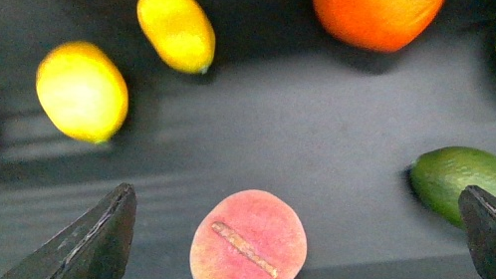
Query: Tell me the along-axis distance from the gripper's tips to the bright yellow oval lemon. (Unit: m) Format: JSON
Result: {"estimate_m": 0.176}
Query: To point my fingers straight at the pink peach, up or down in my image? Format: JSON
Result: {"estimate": "down"}
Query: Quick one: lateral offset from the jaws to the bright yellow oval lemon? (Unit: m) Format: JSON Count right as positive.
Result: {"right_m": -0.139}
